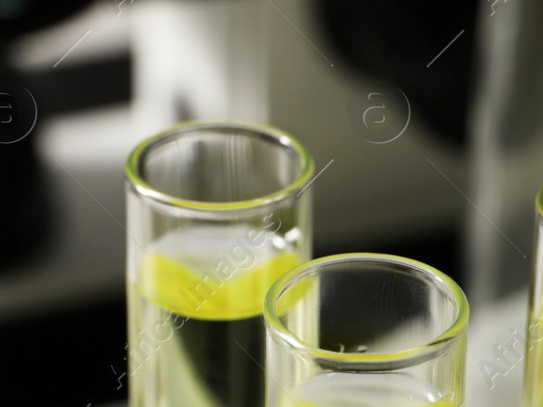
* **estimated depth of point (306, 393) (centimeters):** 21.7
* **dist point (405, 278) to the test tube rim located at (356, 356) (centimeters):** 1.3
* **the test tube rim located at (356, 356) observed depth (centimeters):** 21.2
* **point (43, 275) depth from viewpoint (centimeters):** 39.0
* **camera depth of point (405, 278) (centimeters):** 22.2
